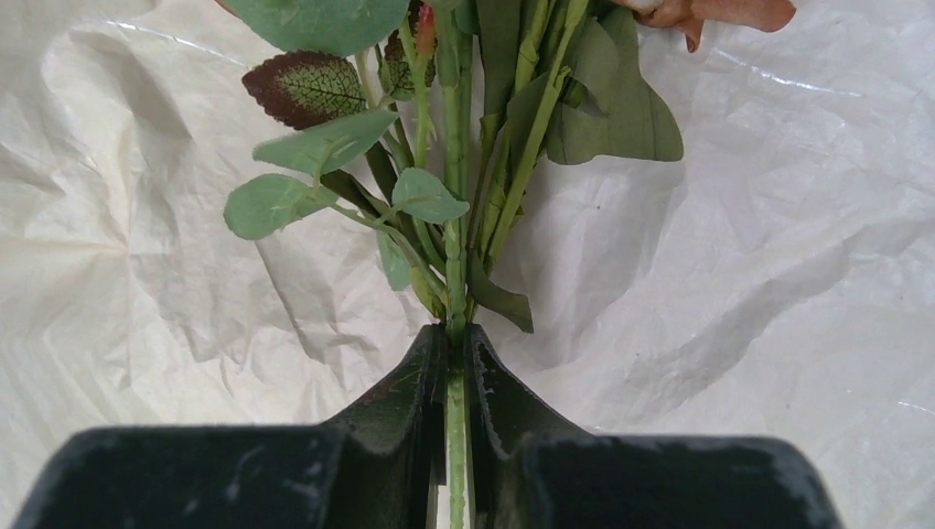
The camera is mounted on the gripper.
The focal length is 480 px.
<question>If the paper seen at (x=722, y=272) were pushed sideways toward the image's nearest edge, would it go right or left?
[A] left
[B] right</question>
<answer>[B] right</answer>
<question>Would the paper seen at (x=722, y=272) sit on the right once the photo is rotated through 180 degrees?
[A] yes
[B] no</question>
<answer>[B] no</answer>
